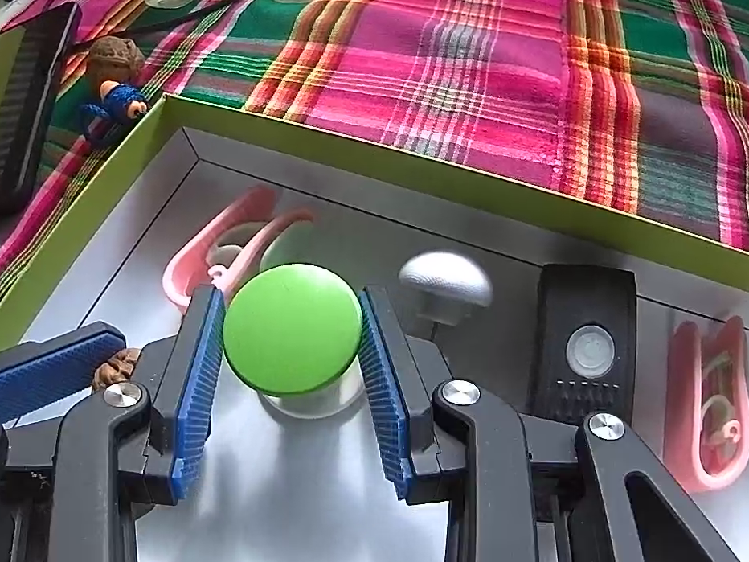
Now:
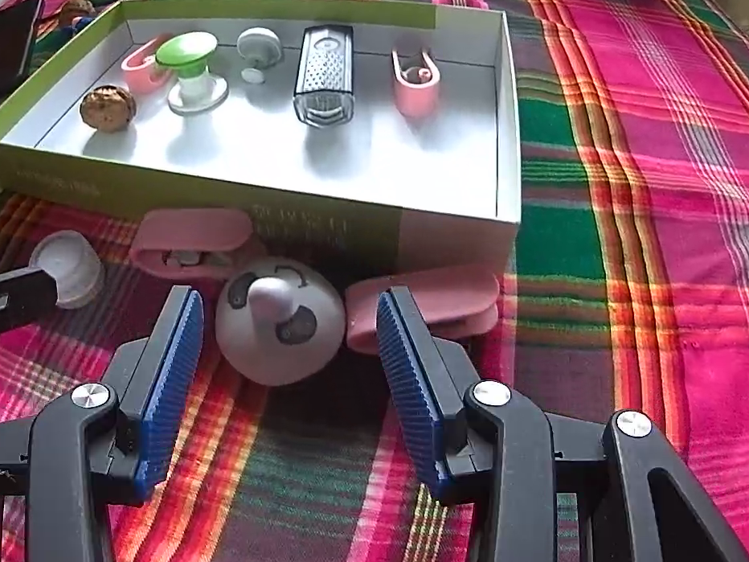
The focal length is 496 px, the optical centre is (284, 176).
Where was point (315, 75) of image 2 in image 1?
hidden
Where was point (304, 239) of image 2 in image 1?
out of view
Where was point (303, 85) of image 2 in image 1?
hidden
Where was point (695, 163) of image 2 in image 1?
out of view
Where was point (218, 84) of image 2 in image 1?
hidden
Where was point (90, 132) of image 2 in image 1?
hidden
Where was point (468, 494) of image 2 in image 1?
on the gripper
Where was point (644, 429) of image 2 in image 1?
on the gripper
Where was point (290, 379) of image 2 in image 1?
out of view
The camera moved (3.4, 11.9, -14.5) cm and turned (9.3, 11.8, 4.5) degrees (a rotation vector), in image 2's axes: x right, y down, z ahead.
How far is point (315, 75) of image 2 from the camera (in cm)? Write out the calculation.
In image 1: hidden, so can't triangulate
Depth by eye ≈ 22.5 cm
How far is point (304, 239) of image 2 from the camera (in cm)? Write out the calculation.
In image 1: out of view, so can't triangulate
Depth by eye ≈ 17.1 cm
